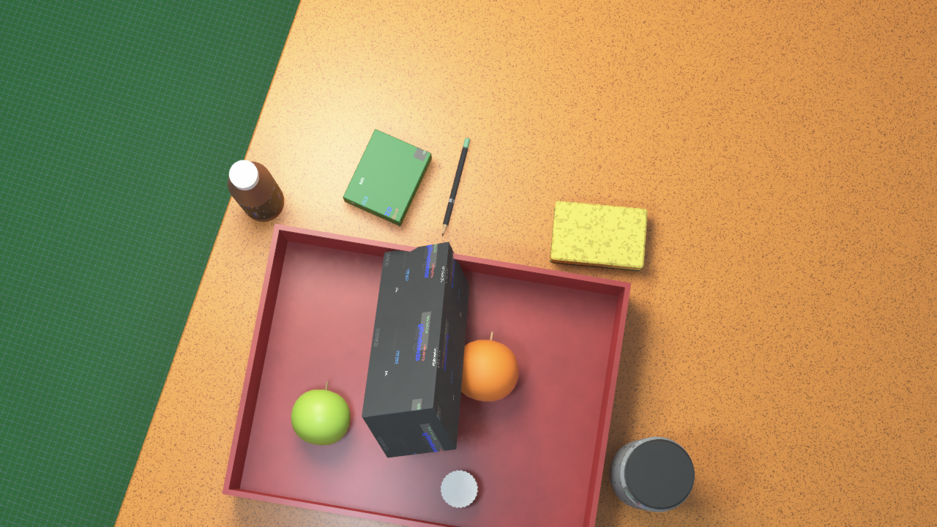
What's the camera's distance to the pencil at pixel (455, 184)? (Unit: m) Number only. 1.55
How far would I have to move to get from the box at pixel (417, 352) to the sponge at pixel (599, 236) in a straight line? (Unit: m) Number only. 0.28
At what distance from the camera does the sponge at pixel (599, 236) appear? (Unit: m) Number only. 1.52
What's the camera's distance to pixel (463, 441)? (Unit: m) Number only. 1.51
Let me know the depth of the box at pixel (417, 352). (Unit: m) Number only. 1.37
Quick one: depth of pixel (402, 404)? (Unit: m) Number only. 1.33
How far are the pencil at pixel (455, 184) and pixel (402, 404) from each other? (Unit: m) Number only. 0.33
